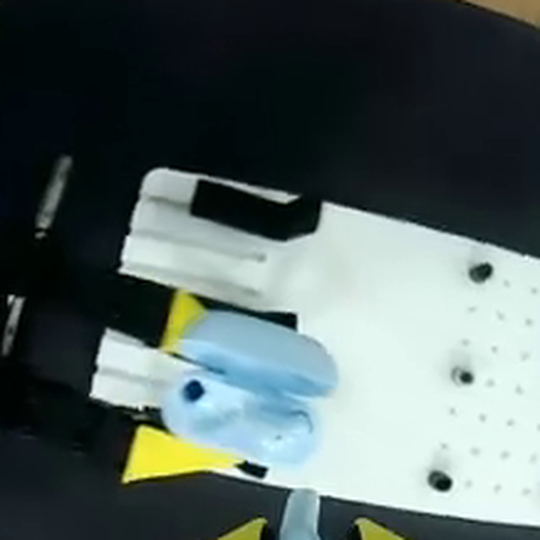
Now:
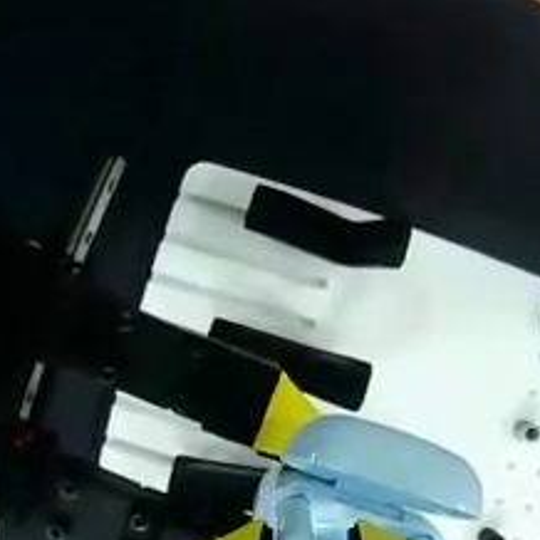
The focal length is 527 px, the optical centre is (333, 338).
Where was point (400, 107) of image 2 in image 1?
[321, 104]
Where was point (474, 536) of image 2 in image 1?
[424, 479]
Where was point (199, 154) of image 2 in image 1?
[153, 162]
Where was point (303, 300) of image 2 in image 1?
[246, 273]
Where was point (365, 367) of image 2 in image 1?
[289, 318]
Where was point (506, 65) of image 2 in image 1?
[418, 56]
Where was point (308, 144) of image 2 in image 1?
[243, 144]
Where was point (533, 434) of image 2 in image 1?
[469, 379]
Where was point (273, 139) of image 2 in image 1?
[214, 143]
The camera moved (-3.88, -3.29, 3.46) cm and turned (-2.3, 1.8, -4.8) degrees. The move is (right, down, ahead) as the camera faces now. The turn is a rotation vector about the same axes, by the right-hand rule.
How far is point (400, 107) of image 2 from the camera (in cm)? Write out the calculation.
Match in image 1: (321, 104)
Lens distortion: too large to triangulate
Depth ≈ 25.4 cm
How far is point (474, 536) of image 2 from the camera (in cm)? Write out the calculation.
Match in image 1: (424, 479)
Lens distortion: too large to triangulate
Depth ≈ 25.7 cm
